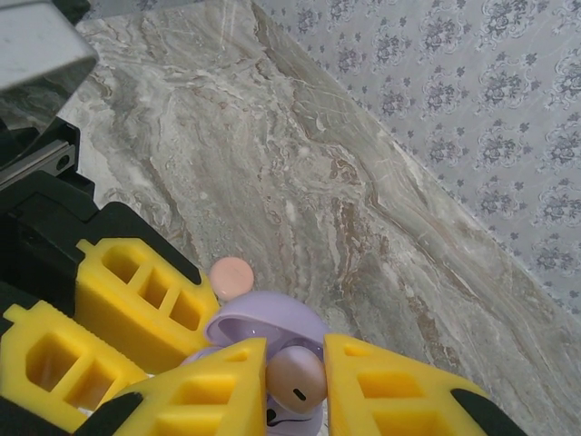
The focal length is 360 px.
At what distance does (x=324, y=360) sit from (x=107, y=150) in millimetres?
443

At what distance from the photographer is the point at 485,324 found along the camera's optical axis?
0.472 m

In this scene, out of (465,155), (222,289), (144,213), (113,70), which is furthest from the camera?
(465,155)

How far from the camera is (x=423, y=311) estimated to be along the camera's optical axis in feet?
1.494

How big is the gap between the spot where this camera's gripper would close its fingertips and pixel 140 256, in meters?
0.061

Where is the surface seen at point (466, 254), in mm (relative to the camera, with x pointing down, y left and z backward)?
(54, -260, -526)

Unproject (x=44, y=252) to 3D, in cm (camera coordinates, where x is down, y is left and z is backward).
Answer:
(1.0, 7.6, -10.8)

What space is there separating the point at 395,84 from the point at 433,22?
10.7cm

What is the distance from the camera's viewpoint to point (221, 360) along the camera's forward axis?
0.077m

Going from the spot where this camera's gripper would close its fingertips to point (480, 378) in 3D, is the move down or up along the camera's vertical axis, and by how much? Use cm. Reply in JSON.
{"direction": "down", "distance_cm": 16.1}

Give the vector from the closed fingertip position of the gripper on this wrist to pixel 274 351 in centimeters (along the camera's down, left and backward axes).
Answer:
(0.2, 0.6, -0.6)

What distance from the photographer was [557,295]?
1.783 ft

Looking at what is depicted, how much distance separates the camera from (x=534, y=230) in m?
0.528

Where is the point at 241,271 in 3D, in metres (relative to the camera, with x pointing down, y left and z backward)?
(0.058, 0.055, -0.392)

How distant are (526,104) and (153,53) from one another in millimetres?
543

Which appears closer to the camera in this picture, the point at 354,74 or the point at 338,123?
the point at 338,123

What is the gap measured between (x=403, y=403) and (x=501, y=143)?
1.793 ft

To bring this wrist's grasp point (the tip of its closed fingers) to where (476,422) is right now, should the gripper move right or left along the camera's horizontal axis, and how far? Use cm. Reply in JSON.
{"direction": "right", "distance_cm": 2.7}

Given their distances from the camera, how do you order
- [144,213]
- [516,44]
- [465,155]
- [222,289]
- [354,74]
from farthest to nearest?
[354,74], [465,155], [516,44], [144,213], [222,289]

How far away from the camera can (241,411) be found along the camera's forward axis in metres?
0.058

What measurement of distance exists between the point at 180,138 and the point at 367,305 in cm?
33.0

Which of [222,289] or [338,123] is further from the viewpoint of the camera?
[338,123]

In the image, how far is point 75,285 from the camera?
0.348ft

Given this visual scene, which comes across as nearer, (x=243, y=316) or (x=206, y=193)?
(x=243, y=316)

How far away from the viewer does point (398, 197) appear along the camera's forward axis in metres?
0.545

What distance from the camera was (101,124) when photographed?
458 millimetres

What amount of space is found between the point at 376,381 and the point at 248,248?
36.5cm
